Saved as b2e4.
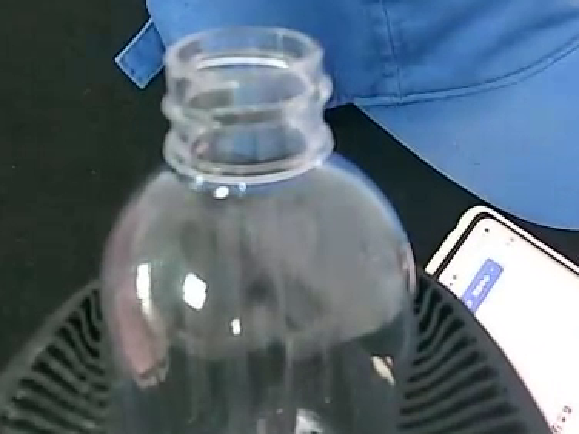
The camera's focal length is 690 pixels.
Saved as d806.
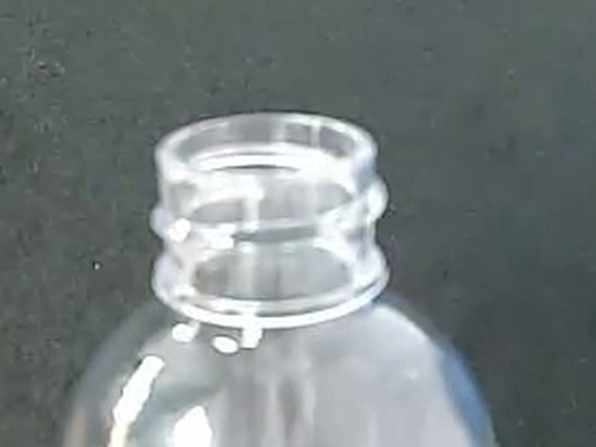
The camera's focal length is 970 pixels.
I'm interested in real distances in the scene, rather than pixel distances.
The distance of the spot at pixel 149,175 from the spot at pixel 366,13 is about 3 inches.
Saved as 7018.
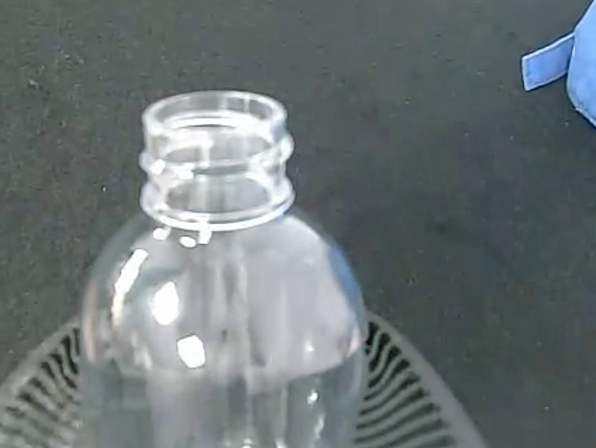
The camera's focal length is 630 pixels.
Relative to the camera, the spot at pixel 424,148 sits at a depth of 11 inches.
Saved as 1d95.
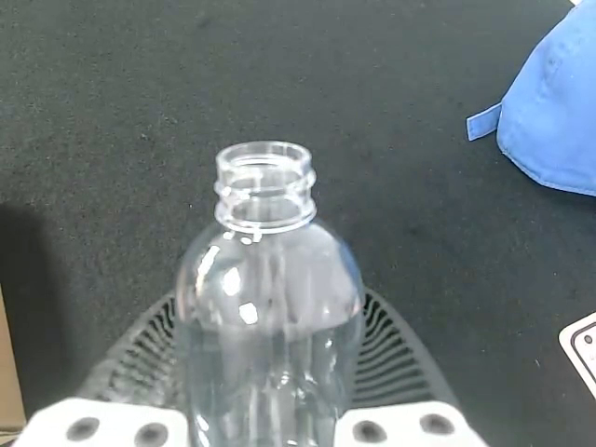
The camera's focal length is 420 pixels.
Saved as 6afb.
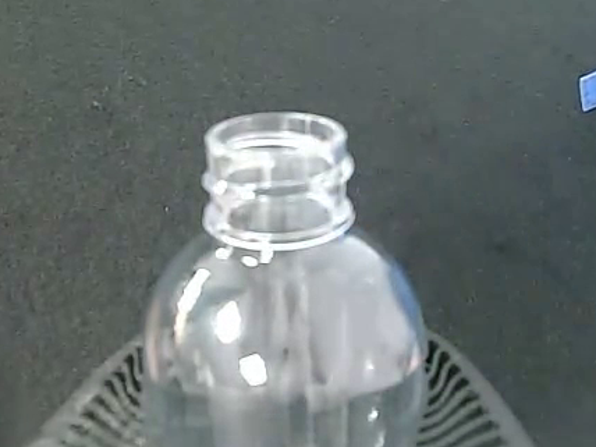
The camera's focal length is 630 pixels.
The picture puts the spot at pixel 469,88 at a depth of 12 inches.
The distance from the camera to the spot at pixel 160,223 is 11 inches.
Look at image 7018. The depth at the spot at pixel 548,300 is 10 inches.
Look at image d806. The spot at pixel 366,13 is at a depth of 12 inches.
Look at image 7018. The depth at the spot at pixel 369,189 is 11 inches.
